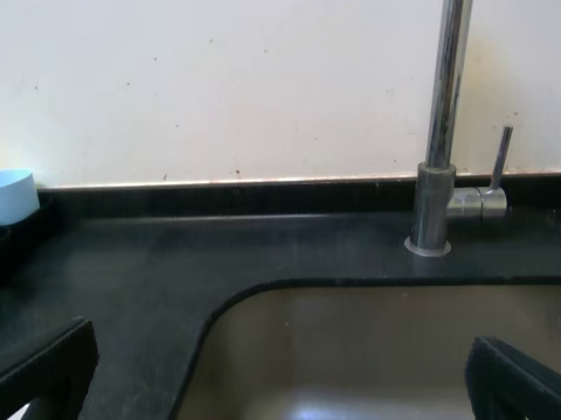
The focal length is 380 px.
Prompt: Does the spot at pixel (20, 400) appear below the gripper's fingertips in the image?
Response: Yes

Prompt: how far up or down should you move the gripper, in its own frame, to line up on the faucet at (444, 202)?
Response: Down by 9.5 cm

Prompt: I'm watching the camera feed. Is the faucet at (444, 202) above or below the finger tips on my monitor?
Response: Above

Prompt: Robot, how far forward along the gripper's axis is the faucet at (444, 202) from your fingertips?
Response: About 27.6 cm

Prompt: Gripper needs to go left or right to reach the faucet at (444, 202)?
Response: Right

